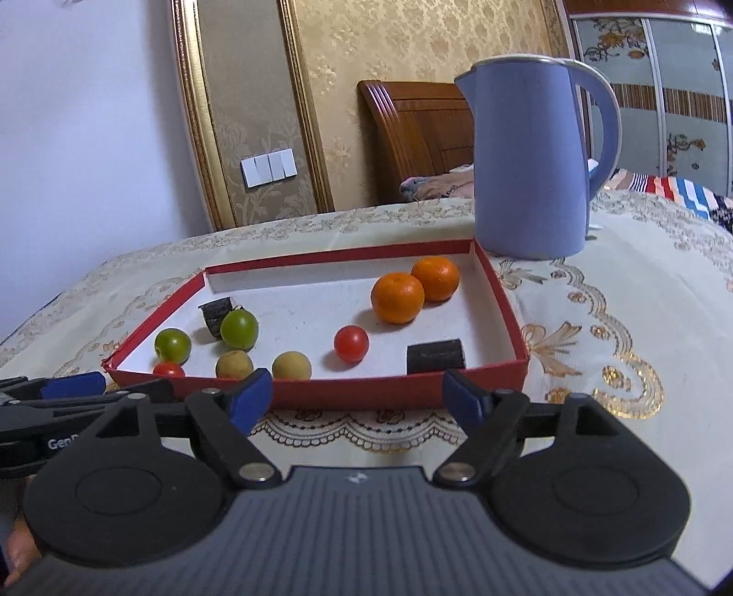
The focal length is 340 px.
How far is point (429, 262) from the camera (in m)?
0.30
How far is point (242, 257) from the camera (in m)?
0.52
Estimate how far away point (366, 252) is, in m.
0.36
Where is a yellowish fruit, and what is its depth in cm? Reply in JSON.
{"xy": [232, 365], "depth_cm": 23.2}
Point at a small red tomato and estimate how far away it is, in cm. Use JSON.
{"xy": [352, 340], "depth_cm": 23.9}
